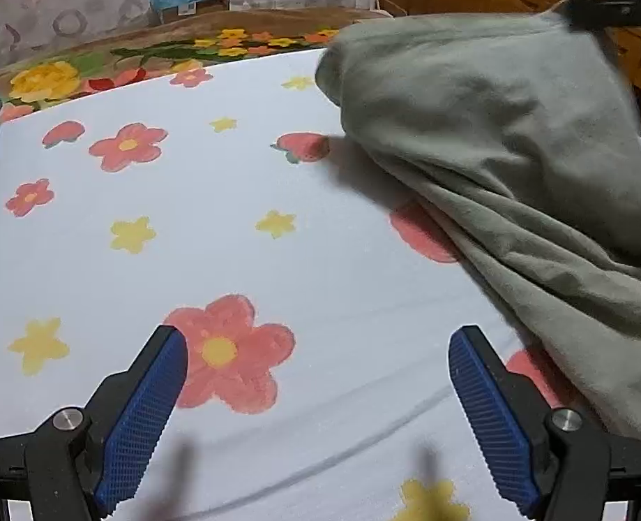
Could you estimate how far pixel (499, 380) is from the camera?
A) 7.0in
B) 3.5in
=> B) 3.5in
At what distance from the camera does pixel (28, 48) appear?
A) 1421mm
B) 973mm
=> A) 1421mm
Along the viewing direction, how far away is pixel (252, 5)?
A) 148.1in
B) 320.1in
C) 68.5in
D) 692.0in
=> C) 68.5in
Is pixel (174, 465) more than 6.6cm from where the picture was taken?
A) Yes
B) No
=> A) Yes
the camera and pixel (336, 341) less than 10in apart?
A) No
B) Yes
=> B) Yes
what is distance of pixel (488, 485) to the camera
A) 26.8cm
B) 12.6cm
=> B) 12.6cm
